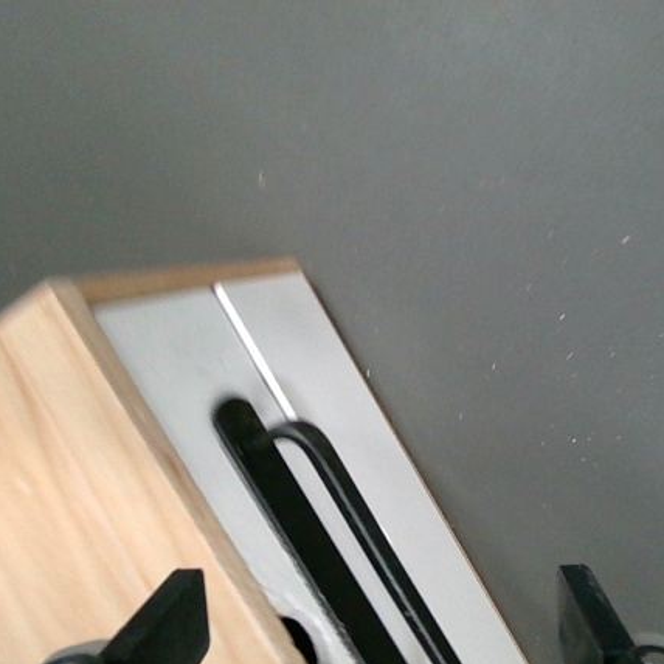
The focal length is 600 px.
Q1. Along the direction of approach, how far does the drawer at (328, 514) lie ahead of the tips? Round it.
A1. 12 centimetres.

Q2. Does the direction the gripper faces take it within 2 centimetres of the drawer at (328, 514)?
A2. No.

